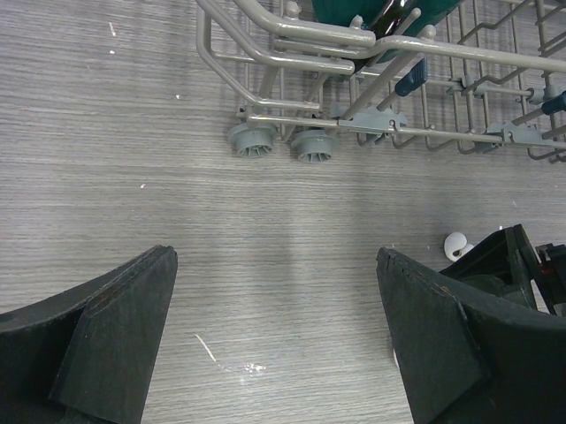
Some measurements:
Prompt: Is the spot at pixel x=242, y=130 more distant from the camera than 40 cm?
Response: No.

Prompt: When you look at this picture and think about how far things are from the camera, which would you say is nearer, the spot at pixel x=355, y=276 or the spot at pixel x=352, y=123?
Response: Depth-wise, of the spot at pixel x=355, y=276 and the spot at pixel x=352, y=123, the nearer is the spot at pixel x=352, y=123.

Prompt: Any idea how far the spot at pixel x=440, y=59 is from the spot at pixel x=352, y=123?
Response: distance from the spot at pixel x=440, y=59 to the spot at pixel x=352, y=123 is roughly 18.2 cm

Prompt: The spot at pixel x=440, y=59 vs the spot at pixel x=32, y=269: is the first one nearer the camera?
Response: No.

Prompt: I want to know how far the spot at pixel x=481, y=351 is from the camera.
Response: Along the camera's viewing axis, the spot at pixel x=481, y=351 is 7.3 cm out.

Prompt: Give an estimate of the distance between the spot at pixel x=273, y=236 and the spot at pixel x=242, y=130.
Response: A string stretched from the spot at pixel x=273, y=236 to the spot at pixel x=242, y=130 would measure 8.3 cm.

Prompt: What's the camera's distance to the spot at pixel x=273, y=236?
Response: The spot at pixel x=273, y=236 is at a depth of 26.8 cm.

